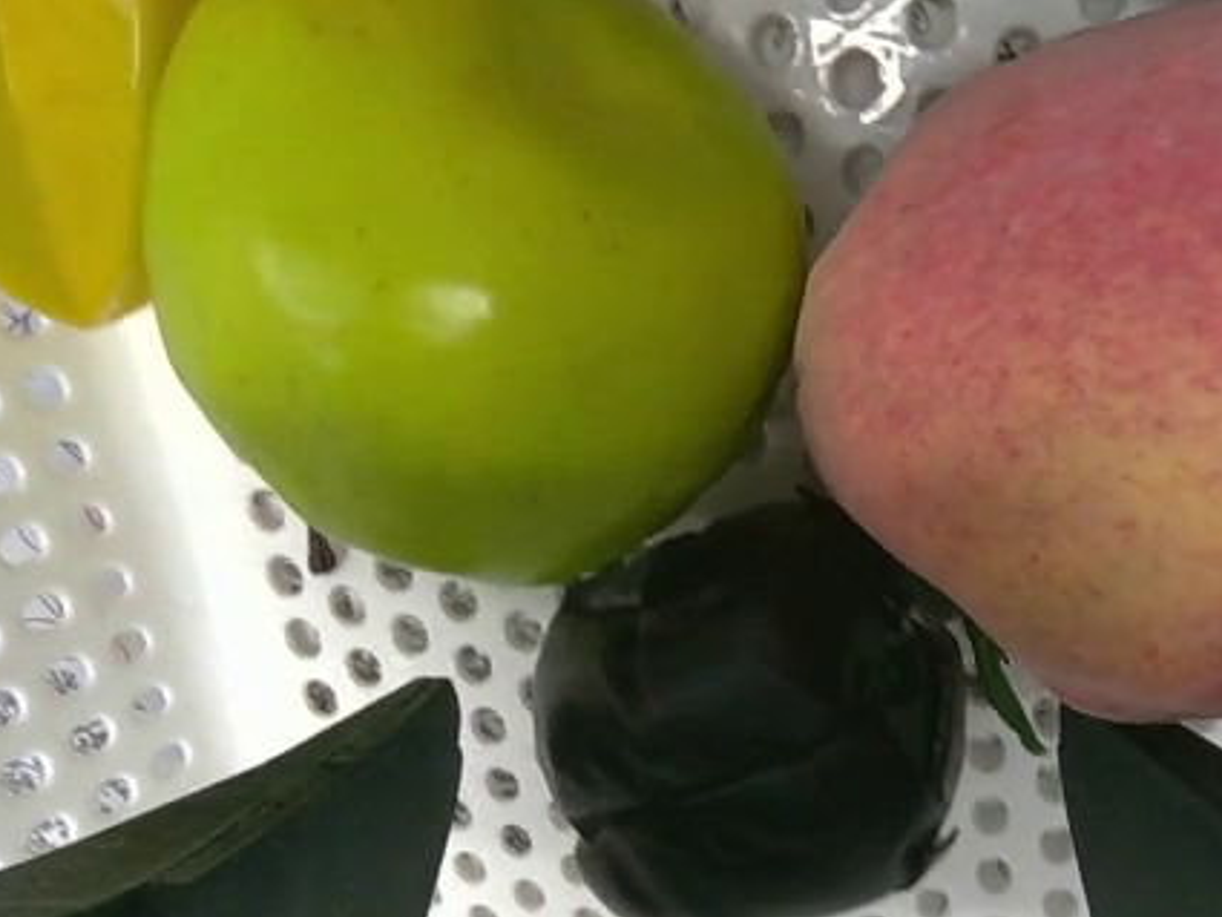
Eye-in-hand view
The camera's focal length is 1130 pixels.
Query: The pink fruit located at (1180, 326) is the destination. Which way should the green round fruit located at (475, 240) be pushed: left or right?
Result: right
Query: Does the green round fruit located at (475, 240) measure less than 4.1 centimeters in width?
Result: no
